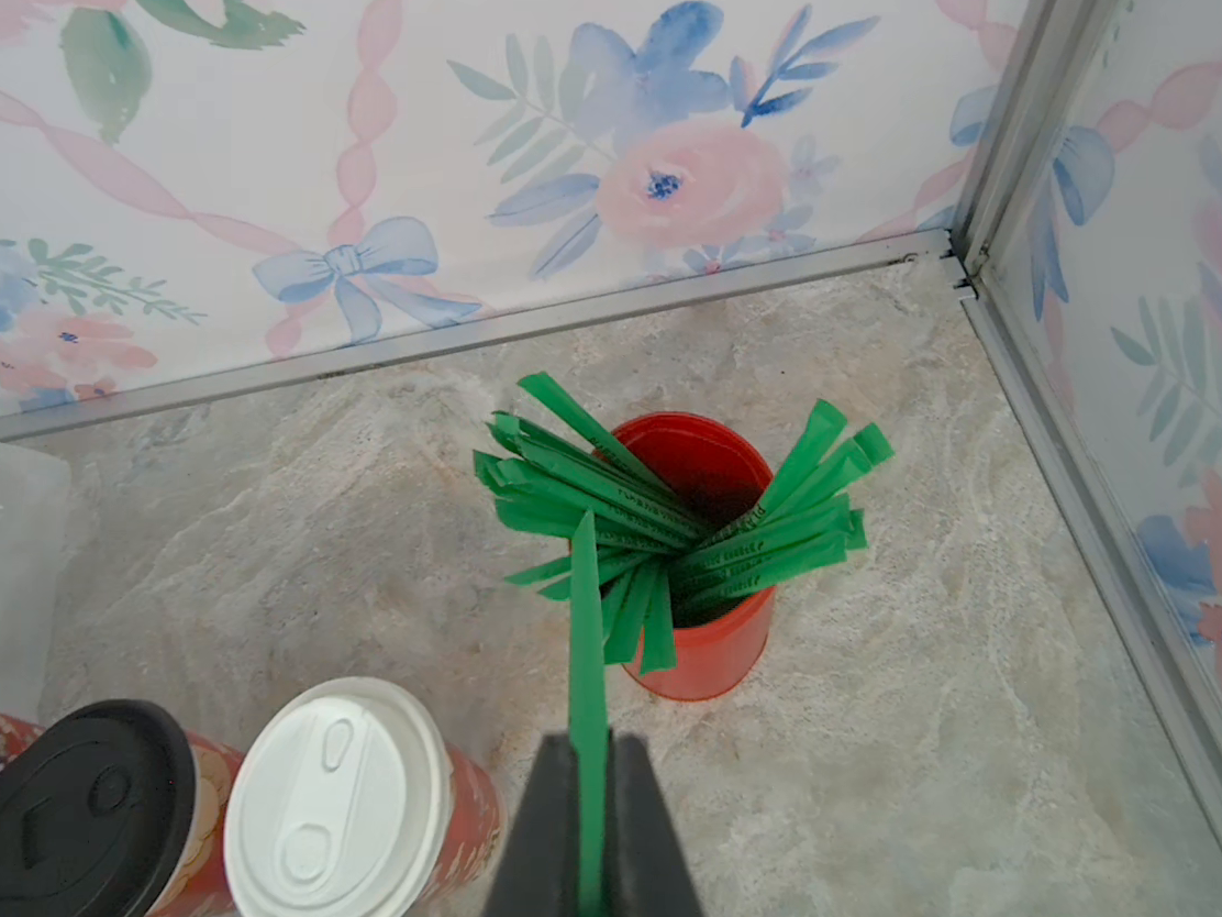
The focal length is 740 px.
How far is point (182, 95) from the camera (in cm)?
45.3
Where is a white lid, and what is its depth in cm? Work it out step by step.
Pixel: (342, 797)
Endpoints: (236, 781), (437, 853)
Size in the image = sqrt((437 - 236)^2 + (853 - 781)^2) = 214 px
Actual size ≈ 8.6 cm
Distance from the camera = focal length * actual size / size in the image = 740 * 8.6 / 214 = 29.7 cm
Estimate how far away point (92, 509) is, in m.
0.585
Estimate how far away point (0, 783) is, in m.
0.308
